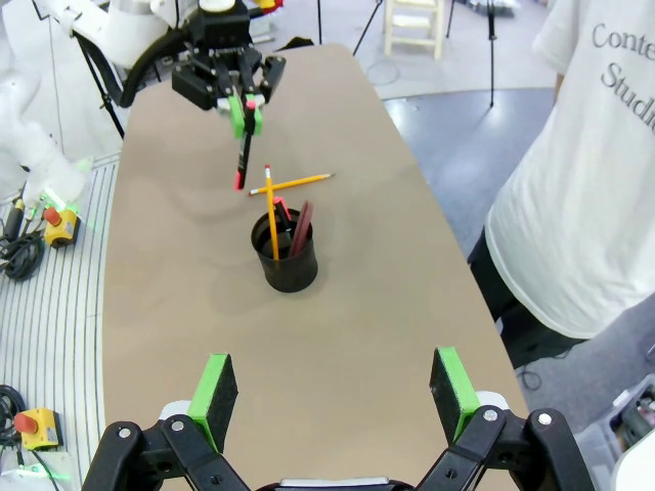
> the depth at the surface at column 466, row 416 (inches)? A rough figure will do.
About 4 inches
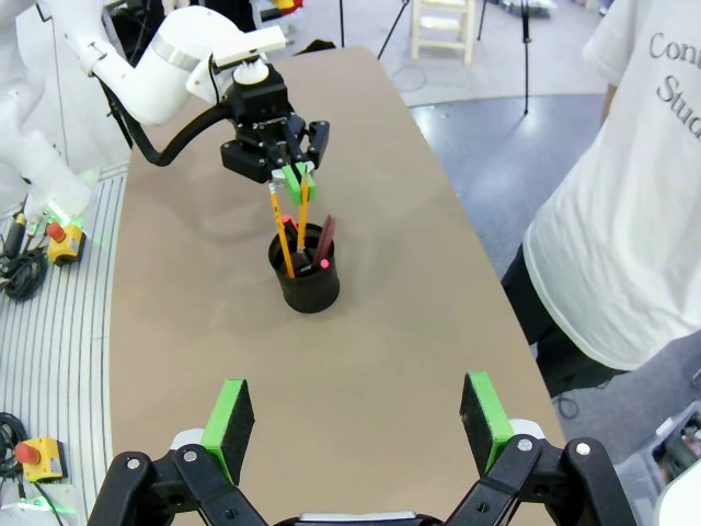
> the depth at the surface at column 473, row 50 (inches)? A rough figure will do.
About 103 inches
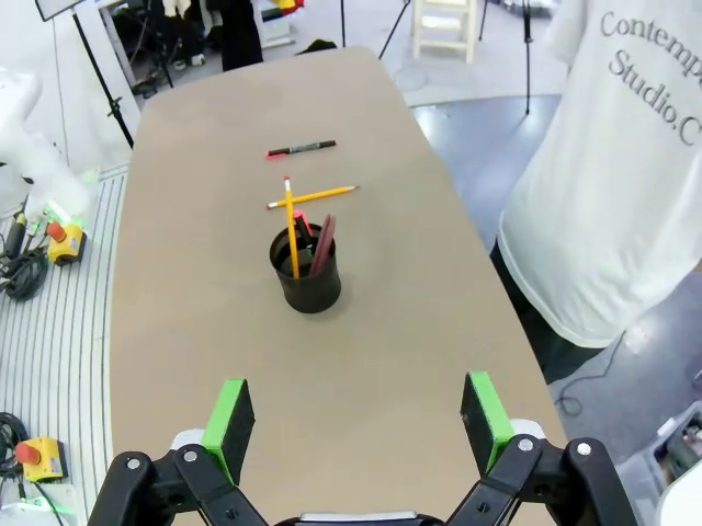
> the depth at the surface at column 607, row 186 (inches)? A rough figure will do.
About 17 inches
